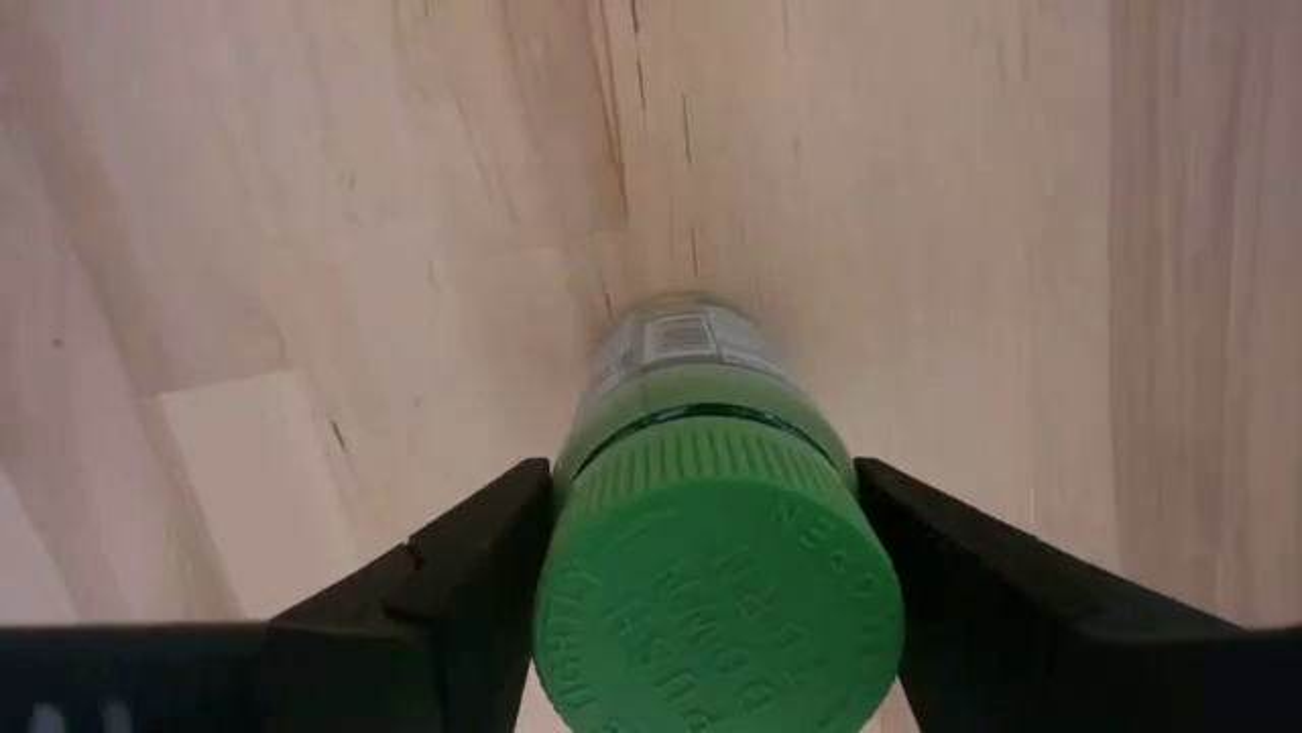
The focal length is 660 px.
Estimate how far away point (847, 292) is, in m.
0.16
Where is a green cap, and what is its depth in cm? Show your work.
Position in the image: (713, 593)
Endpoints: (544, 575), (894, 575)
Apparent size = 894 − 544 = 350 px
Physical size ≈ 4.2 cm
Distance from the camera = focal length × physical size ÷ apparent size = 660 × 4.2 ÷ 350 = 7.9 cm
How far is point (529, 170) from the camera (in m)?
0.15
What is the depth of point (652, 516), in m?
0.08
